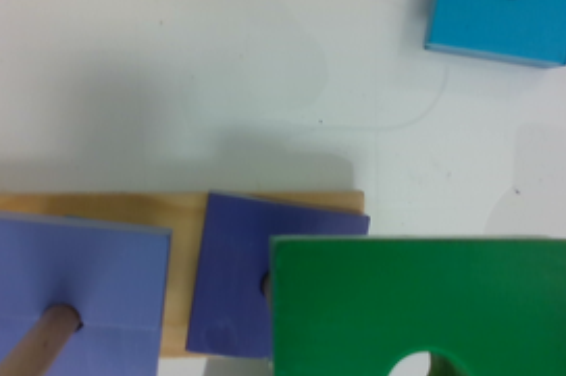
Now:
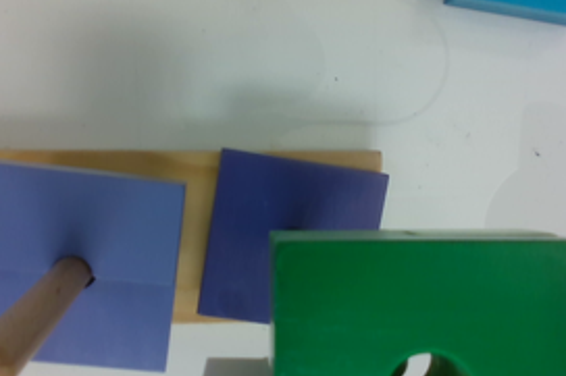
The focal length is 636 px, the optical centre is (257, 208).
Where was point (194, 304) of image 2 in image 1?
[183, 340]
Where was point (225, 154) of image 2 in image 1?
[212, 198]
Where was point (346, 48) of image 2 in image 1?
[329, 91]
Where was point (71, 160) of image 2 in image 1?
[65, 202]
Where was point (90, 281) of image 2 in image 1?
[79, 326]
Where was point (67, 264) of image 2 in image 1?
[56, 313]
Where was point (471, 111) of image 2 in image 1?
[451, 150]
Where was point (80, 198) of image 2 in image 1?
[69, 249]
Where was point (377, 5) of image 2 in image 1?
[359, 50]
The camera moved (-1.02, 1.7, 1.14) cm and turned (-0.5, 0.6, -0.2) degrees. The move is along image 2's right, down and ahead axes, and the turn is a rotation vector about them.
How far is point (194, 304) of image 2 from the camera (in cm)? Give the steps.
Same point in image 1: (183, 340)
Lens distortion: small
Without the rotation = (183, 340) rotated by (0.5, -0.6, 0.2) degrees = (176, 334)
Shift in y = 334 − 304 = 30 px
Pixels from centre = 334 − 208 = 126 px
Depth = (focal length × move down − pixels from centre × move ahead) / shift = (636 × 1.7 − 126 × 1.14) / 30 = (1081.2 − 143.64) / 30 = 937.56 / 30 = 31.3 cm
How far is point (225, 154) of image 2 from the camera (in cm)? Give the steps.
Same point in image 1: (212, 198)
Lens distortion: small
Without the rotation = (212, 198) rotated by (0.5, -0.6, 0.2) degrees = (205, 192)
Shift in y = 192 − 154 = 38 px
Pixels from centre = 192 − 208 = -16 px
Depth = (focal length × move down − pixels from centre × move ahead) / shift = (636 × 1.7 − (-16) × 1.14) / 38 = (1081.2 − (-18.24)) / 38 = 1099.44 / 38 = 28.9 cm
